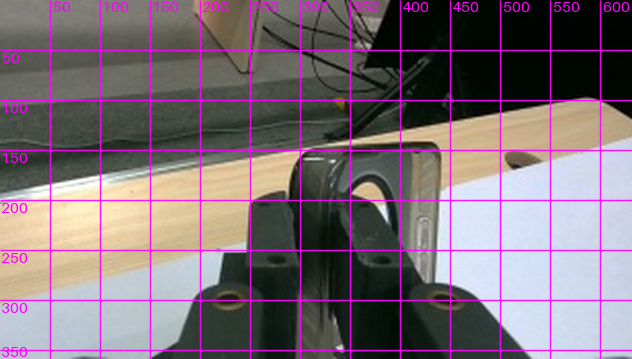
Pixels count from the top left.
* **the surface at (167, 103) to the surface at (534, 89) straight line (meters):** 1.1
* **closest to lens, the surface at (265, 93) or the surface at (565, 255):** surface at (565, 255)
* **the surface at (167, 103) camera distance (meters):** 1.5
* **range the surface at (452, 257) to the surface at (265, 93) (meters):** 1.4
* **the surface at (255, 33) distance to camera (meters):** 1.6
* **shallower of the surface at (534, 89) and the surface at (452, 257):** surface at (452, 257)
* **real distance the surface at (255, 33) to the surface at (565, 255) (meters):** 1.5
